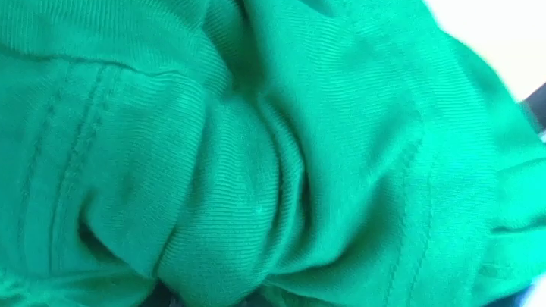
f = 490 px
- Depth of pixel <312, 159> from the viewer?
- Approx. 10.7 centimetres
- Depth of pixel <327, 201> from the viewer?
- Approx. 10.7 centimetres
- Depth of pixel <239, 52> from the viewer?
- Approx. 11.3 centimetres
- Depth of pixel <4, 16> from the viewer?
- Approx. 9.7 centimetres
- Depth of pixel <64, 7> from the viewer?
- Approx. 9.9 centimetres
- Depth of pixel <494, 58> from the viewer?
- Approx. 27.6 centimetres
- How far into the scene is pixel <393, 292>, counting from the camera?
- Approx. 11.4 centimetres
